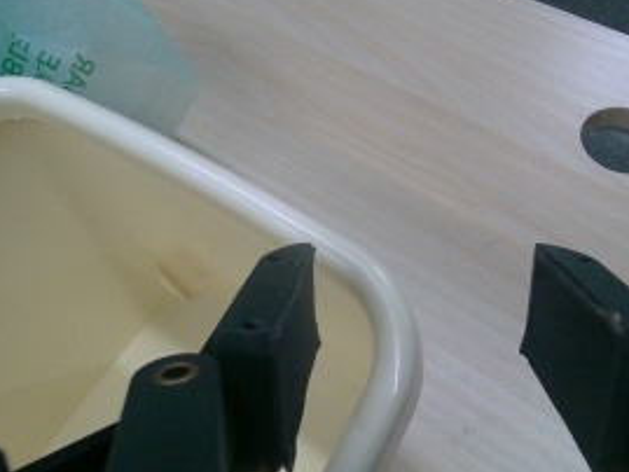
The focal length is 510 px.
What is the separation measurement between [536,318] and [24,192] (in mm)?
171

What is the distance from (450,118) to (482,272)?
107mm

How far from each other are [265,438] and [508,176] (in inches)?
9.98

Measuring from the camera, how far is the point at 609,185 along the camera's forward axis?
274mm

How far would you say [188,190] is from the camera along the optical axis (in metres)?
0.147

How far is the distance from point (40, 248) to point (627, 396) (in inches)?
7.86

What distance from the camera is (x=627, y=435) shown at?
0.070 m

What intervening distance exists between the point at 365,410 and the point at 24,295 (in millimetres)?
159

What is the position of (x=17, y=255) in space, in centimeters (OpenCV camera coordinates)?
(-10.6, 0.7, 19.6)

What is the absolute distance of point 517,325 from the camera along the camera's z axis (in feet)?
0.809

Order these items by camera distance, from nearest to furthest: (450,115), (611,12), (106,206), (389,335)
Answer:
(389,335) → (106,206) → (450,115) → (611,12)

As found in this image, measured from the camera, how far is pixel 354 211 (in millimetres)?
294

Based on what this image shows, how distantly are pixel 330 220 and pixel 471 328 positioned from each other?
0.099m

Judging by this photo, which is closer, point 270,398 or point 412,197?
point 270,398

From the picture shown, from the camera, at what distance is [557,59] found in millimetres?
323

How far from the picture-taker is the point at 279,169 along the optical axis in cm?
31.6

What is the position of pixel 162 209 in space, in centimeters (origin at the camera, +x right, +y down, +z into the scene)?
(-5.0, -0.9, 17.9)

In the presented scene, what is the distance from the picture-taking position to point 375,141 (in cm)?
31.5

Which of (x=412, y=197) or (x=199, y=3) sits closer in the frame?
(x=412, y=197)

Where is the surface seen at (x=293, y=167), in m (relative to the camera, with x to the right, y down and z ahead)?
(-0.012, -0.042, 0.316)

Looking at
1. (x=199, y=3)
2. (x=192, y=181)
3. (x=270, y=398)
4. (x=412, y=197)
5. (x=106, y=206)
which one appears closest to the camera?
(x=270, y=398)

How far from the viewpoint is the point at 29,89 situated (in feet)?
0.529

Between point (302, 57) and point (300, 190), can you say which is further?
point (302, 57)
